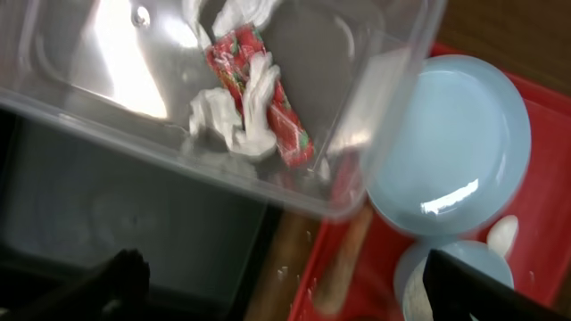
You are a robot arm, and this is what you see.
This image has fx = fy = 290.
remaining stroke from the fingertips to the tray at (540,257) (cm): 19.0
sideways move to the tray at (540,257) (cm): right: 30.8
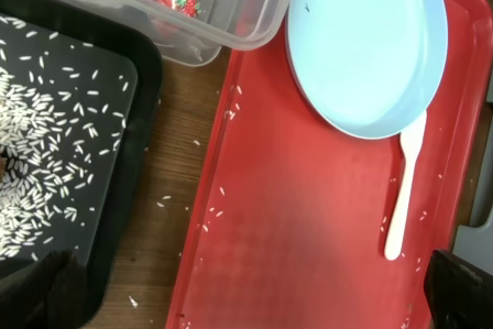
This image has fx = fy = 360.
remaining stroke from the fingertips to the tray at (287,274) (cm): 16.4
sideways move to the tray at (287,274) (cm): right: 3.0
